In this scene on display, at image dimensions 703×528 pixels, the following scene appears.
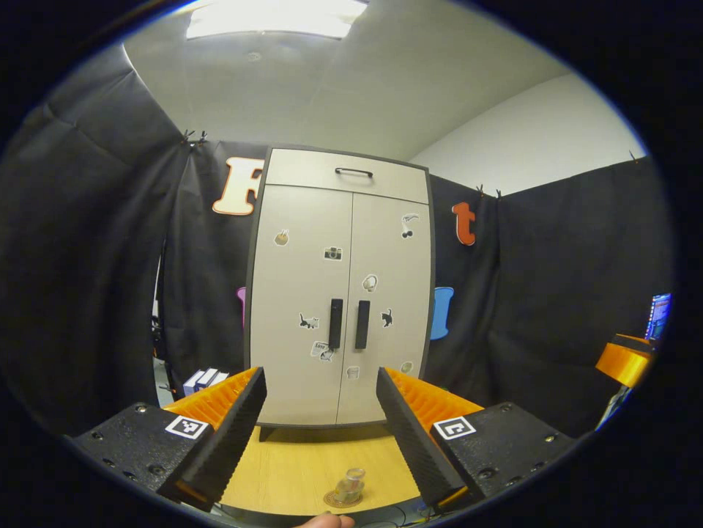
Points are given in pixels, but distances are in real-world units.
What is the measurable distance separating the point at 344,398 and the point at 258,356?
0.259 m

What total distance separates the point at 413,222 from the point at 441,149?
227.4 cm

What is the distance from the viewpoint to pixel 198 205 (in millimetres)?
808

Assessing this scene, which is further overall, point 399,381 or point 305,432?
point 305,432

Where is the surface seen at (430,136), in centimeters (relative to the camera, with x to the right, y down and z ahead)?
(90.7, -156.3, 210.9)

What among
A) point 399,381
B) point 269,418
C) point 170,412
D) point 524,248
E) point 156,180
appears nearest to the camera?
point 170,412

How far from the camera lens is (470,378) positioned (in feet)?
3.317

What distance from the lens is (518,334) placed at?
93.5cm

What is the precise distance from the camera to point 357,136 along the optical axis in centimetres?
223.4

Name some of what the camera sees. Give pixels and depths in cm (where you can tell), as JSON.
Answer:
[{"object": "desk", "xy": [303, 469]}, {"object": "cabinet", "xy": [339, 292], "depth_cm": 55.4}, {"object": "coaster", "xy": [341, 501]}]

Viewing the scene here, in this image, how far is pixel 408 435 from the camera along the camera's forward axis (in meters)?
0.077

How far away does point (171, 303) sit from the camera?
70.2 centimetres

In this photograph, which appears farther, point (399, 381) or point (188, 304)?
point (188, 304)

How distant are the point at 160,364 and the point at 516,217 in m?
1.862

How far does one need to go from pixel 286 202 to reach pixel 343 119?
6.851ft

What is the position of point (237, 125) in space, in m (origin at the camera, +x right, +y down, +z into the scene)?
(-1.249, -1.839, 2.021)

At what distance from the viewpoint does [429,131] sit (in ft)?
6.649

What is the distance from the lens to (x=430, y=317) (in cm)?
60.2
